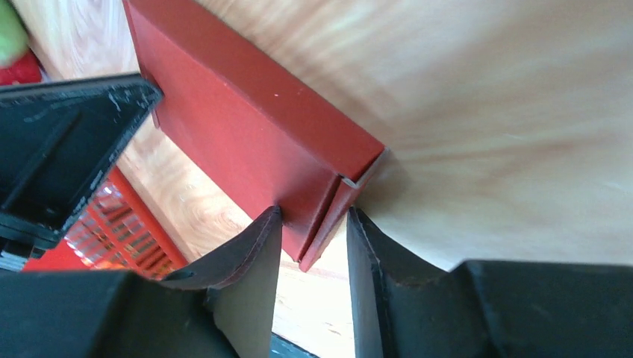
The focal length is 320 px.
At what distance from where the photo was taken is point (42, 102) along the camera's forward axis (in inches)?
5.54

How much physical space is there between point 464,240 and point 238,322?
0.085m

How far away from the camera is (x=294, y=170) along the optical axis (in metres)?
0.124

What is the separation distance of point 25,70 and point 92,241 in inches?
10.29

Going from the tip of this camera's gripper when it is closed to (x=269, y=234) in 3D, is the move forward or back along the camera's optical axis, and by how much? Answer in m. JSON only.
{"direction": "back", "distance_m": 0.036}

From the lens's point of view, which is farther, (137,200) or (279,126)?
(137,200)

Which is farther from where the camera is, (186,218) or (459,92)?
(186,218)

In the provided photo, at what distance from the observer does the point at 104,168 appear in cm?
15.9

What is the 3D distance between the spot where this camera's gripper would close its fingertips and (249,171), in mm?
32

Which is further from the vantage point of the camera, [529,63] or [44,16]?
[44,16]

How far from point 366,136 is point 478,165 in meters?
0.039

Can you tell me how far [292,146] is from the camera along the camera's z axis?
0.116 meters

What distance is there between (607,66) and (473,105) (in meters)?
0.028

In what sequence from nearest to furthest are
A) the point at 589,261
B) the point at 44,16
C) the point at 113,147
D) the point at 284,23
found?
the point at 589,261
the point at 284,23
the point at 113,147
the point at 44,16

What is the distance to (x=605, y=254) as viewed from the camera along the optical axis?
86 millimetres

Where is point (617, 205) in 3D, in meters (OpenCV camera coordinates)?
(0.074, 0.007, 0.078)

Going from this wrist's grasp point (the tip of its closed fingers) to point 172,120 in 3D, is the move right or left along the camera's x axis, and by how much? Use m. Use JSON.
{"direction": "left", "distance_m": 0.074}

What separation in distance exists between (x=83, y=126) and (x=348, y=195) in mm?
132

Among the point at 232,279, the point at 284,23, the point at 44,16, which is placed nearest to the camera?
the point at 232,279

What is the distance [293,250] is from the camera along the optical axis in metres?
0.164

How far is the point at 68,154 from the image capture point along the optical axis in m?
0.150

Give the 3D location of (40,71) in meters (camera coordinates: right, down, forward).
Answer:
(-0.401, -0.156, 0.467)

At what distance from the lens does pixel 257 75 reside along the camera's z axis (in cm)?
12.5

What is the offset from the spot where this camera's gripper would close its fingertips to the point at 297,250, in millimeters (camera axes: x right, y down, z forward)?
(-2, 19, 13)

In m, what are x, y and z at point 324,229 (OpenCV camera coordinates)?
(0.005, 0.023, 0.139)

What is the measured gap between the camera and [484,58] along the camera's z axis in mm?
80

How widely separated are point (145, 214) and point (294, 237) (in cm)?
43.8
